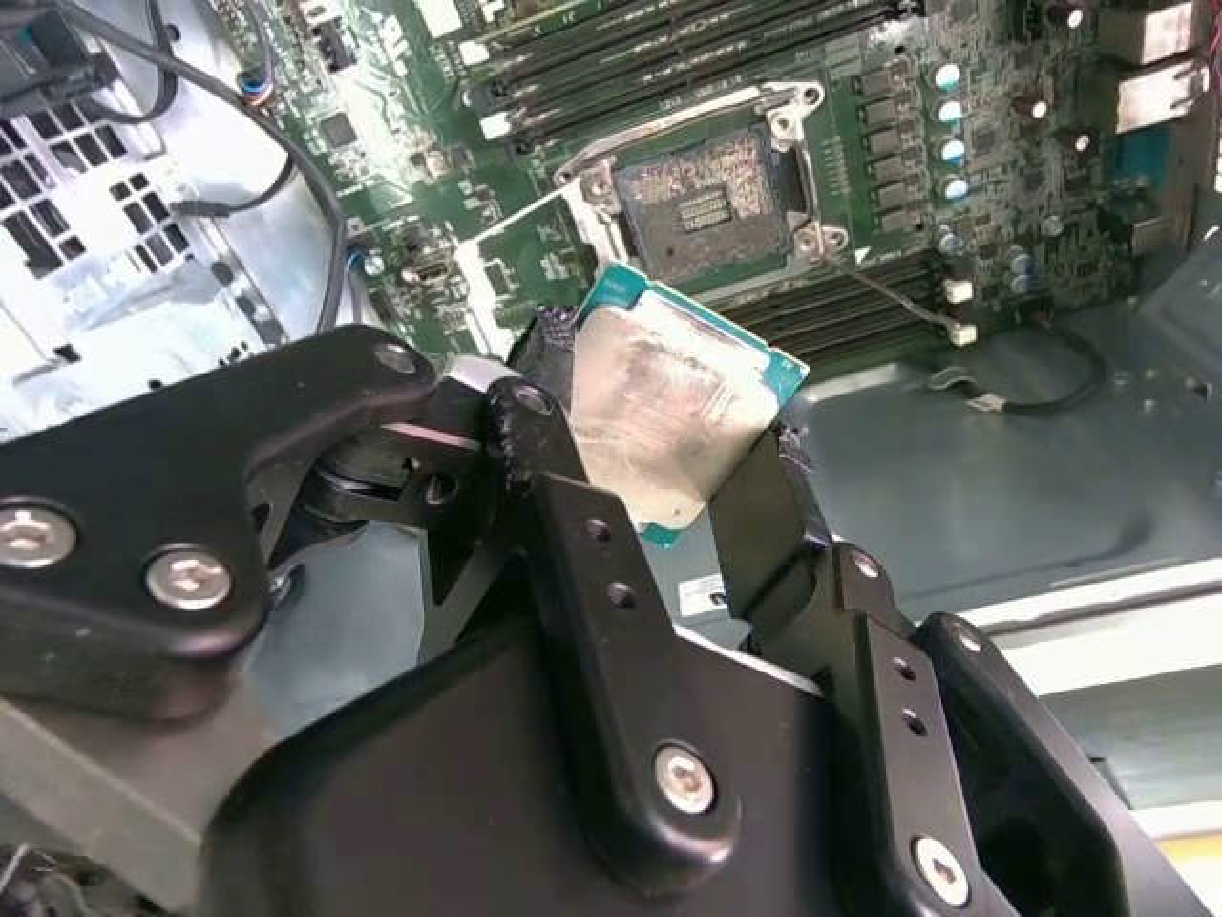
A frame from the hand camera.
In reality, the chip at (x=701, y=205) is 58 millimeters wide.
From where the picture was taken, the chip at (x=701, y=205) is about 291 millimeters away.
